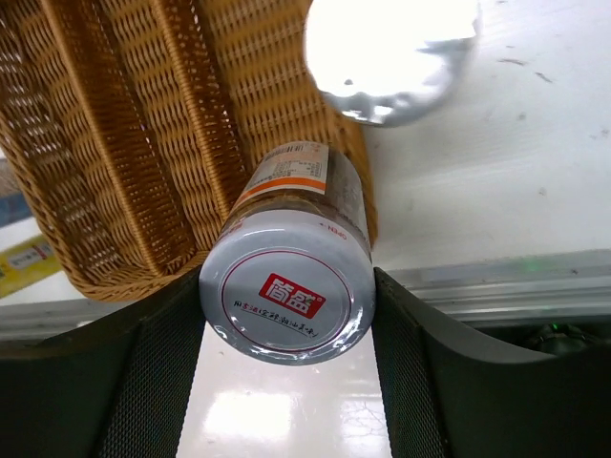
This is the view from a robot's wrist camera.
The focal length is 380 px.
Please compute the straight-line distance between point (66, 383) and the red-logo lid seen at (285, 286).
Answer:
That's roughly 6.8 cm.
Point (516, 271) is how far from point (115, 238)?
Answer:
Roughly 37.1 cm.
In this picture, how far from the camera is the red-logo lid seen at (285, 286)?
Answer:
The camera is 11.9 cm from the red-logo lid seen at (285, 286).
From where the camera stands, is point (66, 383) or point (101, 72) closer?
Answer:
I'd say point (66, 383).
Is it the case that point (115, 197) lies farther from the camera than point (163, 86)?
Answer:
yes
